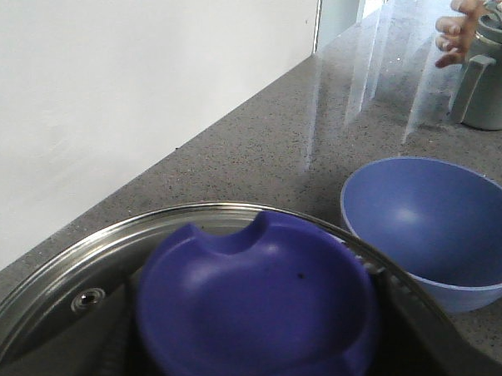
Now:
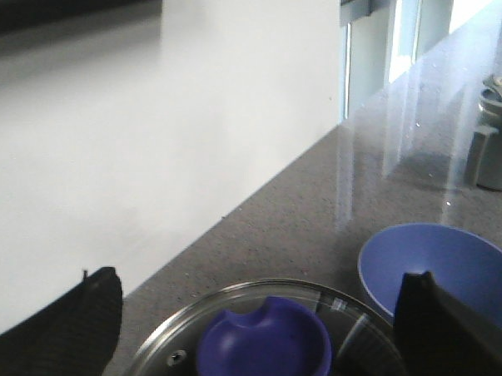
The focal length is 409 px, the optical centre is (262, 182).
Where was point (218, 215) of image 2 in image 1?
[171, 147]
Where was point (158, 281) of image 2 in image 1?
[94, 219]
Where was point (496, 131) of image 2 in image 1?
[493, 61]
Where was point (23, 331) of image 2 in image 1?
on the gripper
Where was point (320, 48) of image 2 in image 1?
out of view
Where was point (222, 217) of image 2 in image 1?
[176, 148]
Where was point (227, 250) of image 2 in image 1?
[181, 186]
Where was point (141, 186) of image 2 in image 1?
[67, 96]
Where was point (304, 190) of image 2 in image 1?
[272, 123]
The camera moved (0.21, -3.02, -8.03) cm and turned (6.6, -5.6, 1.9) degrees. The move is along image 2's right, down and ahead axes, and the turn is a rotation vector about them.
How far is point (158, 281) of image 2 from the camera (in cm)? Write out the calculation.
In image 1: (94, 219)
Lens distortion: small
Without the rotation = (94, 219) rotated by (-6.6, 5.6, -1.9) degrees = (139, 270)
Parallax in x = 139 - 158 = -19 px
Pixels from centre = 139 - 262 = -123 px
Depth = (focal length * move right - pixels from centre * move ahead) / parallax = (409 * 0.21 - (-123) * (-8.03)) / (-19) = (85.89 - 987.69) / (-19) = -901.8 / (-19) = 47.5 cm
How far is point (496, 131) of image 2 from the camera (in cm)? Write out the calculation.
In image 1: (493, 61)
Lens distortion: small
Without the rotation = (493, 61) rotated by (-6.6, 5.6, -1.9) degrees = (538, 97)
Parallax in x = 538 - 496 = 42 px
Pixels from centre = 538 - 262 = 276 px
Depth = (focal length * move right - pixels from centre * move ahead) / parallax = (409 * 0.21 - 276 * (-8.03)) / 42 = (85.89 - (-2216.28)) / 42 = 2302.17 / 42 = 54.8 cm
